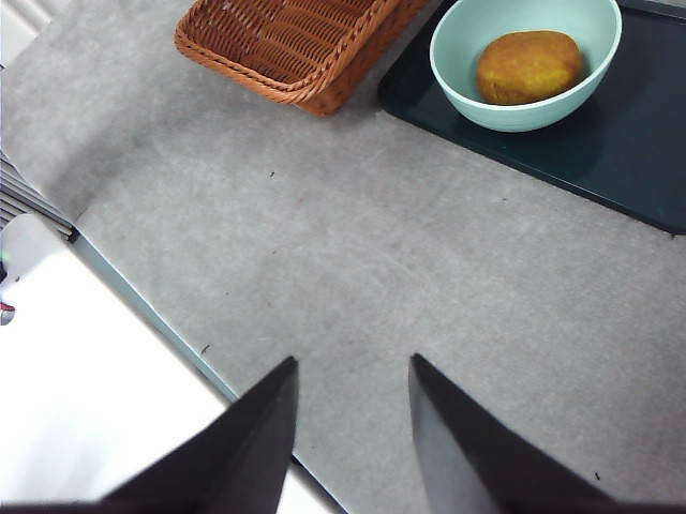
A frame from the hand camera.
The gripper needs to line up with the dark rectangular plate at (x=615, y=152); what side-to-side move does that take, in metres? Reply in plain English.
Looks like 0.178 meters right.

The gripper needs to line up with the mint-green bowl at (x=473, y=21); what side-to-side move does that take, in metres? Reply in plain English.
Looks like 0.092 meters right.

The gripper needs to line up with the brownish-orange fruit; what side-to-side move does that take, in metres? Reply in plain English.
Looks like 0.119 meters right.

Is the mint-green bowl still farther away than 0.2 meters along the line the tool tip is pointing?
Yep.

Along the approach axis only, how far from the fingertips to the brownish-orange fruit, in metres? Reply in plain English.
Something like 0.245 meters.

What forward advance puts the fingertips level with the dark rectangular plate, in metres? Reply in plain English.
That'd be 0.226 meters.

If I want the jaws centered on the brownish-orange fruit vertically in the wrist view, how far up or down do I go, in metres? Reply in plain English.
Moving 0.072 meters up aligns it.

